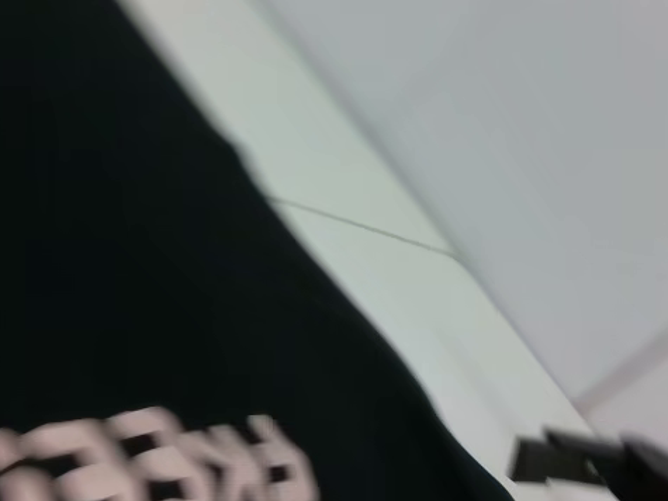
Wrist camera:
Q1. How far into the scene is the spot at pixel (x=80, y=394), counting from the camera?
A1. Roughly 32.0 centimetres from the viewpoint.

Q2. Which of the spot at pixel (x=480, y=116) and the spot at pixel (x=7, y=111) is at the front, depth-wise?
A2. The spot at pixel (x=7, y=111), I think.

Q3. closer to camera: the spot at pixel (x=473, y=425) or the spot at pixel (x=16, y=148)?
A3. The spot at pixel (x=16, y=148) is nearer the lens.

Q4. What depth does the camera see the spot at pixel (x=83, y=144) at?
A4. Looks like 46.2 centimetres.

Q5. What is the depth value of the spot at pixel (x=280, y=203)?
A5. Roughly 65.2 centimetres.

